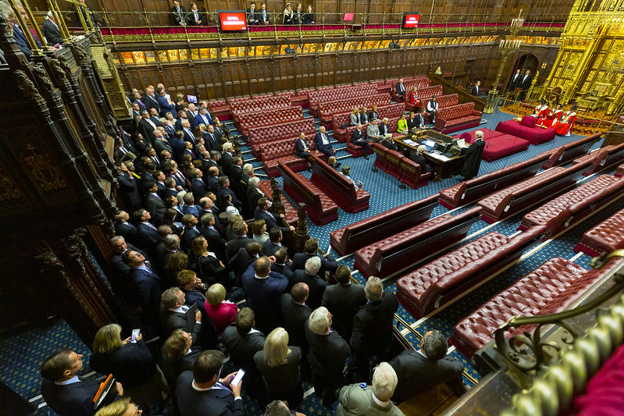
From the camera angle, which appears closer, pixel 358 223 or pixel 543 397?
pixel 543 397

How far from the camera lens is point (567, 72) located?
13.8 metres

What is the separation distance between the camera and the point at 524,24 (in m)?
17.9

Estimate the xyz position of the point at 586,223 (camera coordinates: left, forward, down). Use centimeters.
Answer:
(-565, 567, 32)

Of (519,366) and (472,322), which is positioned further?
(472,322)

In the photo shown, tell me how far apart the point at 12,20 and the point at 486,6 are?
2441cm

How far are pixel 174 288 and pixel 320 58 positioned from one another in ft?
46.4

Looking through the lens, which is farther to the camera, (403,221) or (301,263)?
(403,221)

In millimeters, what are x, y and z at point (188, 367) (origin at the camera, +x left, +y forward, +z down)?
(1116, 2492, 1441)

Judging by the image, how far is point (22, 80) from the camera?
238 centimetres

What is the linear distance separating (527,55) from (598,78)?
6.58 metres

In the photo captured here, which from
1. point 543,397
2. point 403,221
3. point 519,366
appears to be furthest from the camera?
point 403,221

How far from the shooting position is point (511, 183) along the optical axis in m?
7.42

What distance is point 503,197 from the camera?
643 cm

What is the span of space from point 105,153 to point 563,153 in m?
11.4

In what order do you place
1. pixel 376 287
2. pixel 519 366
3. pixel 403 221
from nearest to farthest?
1. pixel 519 366
2. pixel 376 287
3. pixel 403 221

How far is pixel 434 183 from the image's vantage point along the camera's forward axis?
26.9ft

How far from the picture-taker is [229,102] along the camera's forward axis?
1183cm

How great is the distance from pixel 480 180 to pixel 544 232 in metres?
1.77

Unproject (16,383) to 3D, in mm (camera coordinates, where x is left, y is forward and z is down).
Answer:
(3830, 3566, 2274)

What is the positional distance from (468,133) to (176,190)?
1025cm

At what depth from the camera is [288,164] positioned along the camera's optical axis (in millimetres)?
8586

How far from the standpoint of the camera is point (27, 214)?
9.24ft
